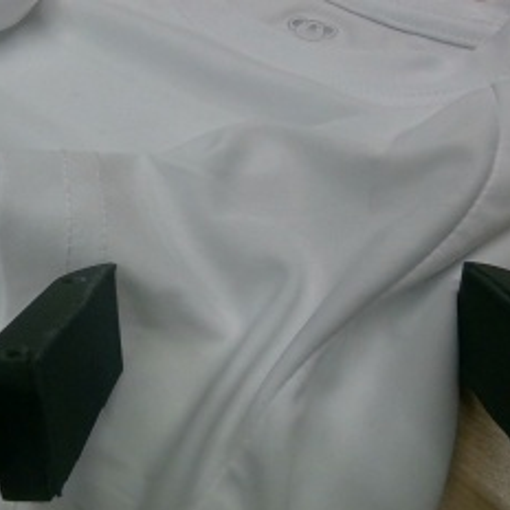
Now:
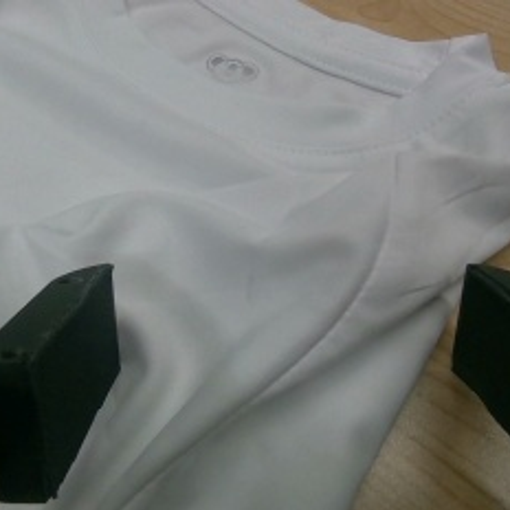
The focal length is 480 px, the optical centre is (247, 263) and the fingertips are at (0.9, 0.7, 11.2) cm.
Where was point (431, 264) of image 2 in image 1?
out of view
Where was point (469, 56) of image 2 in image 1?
out of view
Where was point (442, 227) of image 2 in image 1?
out of view
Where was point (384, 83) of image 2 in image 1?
[457, 36]
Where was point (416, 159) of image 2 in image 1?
out of view
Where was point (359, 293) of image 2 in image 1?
[482, 192]
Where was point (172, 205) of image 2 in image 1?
[286, 133]
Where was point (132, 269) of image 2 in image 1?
[256, 188]
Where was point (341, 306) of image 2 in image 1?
[466, 204]
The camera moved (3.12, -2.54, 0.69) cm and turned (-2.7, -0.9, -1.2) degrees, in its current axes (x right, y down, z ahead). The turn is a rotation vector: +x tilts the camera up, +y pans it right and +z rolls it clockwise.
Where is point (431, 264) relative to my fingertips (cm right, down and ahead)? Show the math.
Match in image 1: out of view, so can't triangulate
Depth ≈ 10.1 cm
Right of the camera = (x − centre x) × depth ÷ focal length = (431 − 247) × 10.1 ÷ 480 = 3.9 cm
Down from the camera = (y − centre y) × depth ÷ focal length = (264 − 263) × 10.1 ÷ 480 = 0.0 cm
From the fingertips = (right, down, depth) − fingertips = (3.9, 0.0, 10.1) − (0.9, 0.7, 11.2) = (3.0, -0.7, -1.1) cm
Between the fingers? maybe
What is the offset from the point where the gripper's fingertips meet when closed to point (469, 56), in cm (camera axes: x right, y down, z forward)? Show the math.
Match in image 1: out of view, so can't triangulate
Depth ≈ 13.7 cm
Right of the camera = (x − centre x) × depth ÷ focal length = (469 − 247) × 13.7 ÷ 480 = 6.3 cm
Down from the camera = (y − centre y) × depth ÷ focal length = (56 − 263) × 13.7 ÷ 480 = -5.9 cm
From the fingertips = (right, down, depth) − fingertips = (6.3, -5.9, 13.7) − (0.9, 0.7, 11.2) = (5.4, -6.6, 2.5) cm
Between the fingers? no
